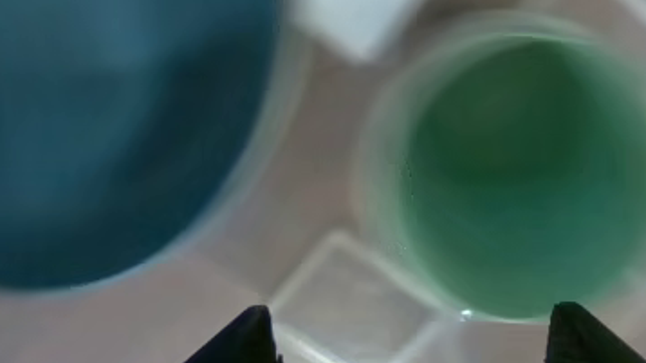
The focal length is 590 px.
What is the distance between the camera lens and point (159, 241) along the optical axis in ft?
0.721

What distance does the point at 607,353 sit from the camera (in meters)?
0.071

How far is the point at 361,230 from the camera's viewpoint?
30.0 centimetres

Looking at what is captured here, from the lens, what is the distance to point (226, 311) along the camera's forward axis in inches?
13.15

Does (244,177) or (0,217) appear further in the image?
(244,177)

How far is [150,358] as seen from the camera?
355mm

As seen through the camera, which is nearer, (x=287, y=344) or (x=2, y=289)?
(x=2, y=289)

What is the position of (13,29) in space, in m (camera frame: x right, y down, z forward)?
(-0.126, -0.063, 0.259)

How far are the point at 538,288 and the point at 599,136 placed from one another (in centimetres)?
5.8

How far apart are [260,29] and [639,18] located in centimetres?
16.2

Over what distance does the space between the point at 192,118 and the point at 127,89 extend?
3.5 cm

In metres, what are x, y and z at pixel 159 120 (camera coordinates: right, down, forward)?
(-0.067, -0.027, 0.260)

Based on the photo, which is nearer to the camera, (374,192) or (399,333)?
(374,192)

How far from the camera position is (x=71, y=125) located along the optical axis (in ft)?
0.882

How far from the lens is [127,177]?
25.9 centimetres

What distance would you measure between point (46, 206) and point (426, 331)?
191 millimetres

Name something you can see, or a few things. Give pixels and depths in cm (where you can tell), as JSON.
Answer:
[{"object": "blue bowl", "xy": [40, 38], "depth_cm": 26.0}, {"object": "green bowl", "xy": [535, 179]}]

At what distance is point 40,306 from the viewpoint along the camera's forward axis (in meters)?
0.351
